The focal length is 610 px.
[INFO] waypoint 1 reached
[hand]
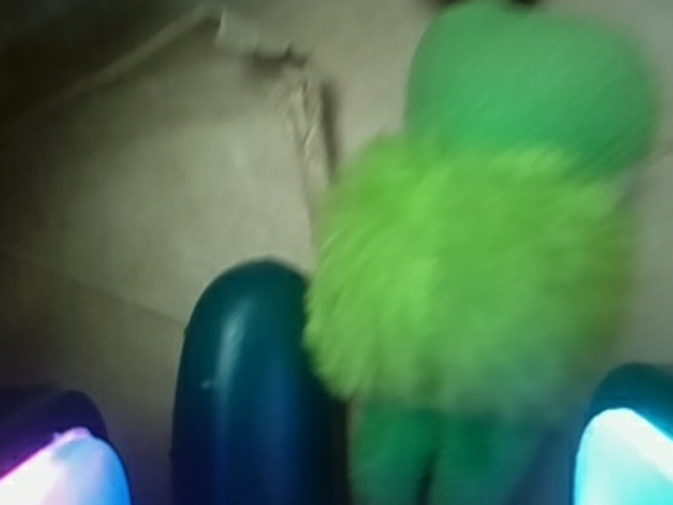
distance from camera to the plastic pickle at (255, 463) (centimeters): 8.8
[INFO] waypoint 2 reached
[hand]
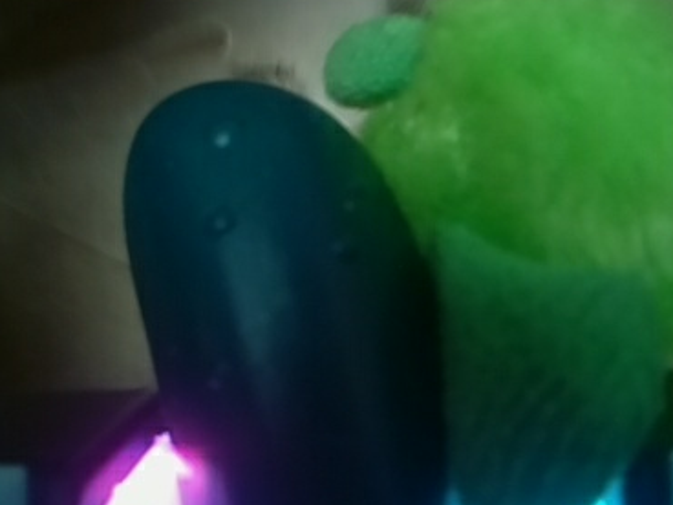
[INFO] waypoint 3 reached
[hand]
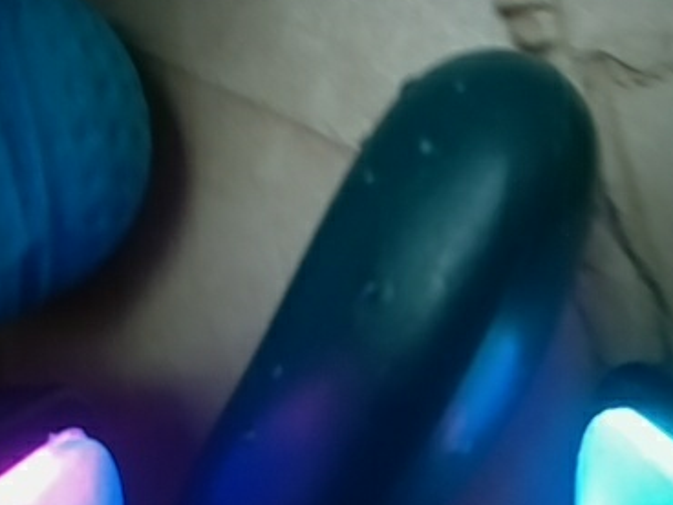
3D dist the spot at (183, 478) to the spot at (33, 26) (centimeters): 6.3
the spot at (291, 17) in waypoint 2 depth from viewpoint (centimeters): 13.4
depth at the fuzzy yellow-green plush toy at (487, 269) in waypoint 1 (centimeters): 7.3
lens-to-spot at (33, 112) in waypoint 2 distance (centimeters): 13.1
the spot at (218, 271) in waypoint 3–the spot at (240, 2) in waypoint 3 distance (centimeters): 3.7
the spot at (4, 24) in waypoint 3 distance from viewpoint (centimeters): 6.4
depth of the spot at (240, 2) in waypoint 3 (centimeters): 7.9
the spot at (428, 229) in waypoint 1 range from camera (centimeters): 7.5
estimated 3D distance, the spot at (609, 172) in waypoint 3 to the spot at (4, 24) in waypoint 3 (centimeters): 7.3
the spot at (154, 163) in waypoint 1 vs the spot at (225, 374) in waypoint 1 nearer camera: spot at (225, 374) in waypoint 1
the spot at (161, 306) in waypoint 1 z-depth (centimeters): 11.6
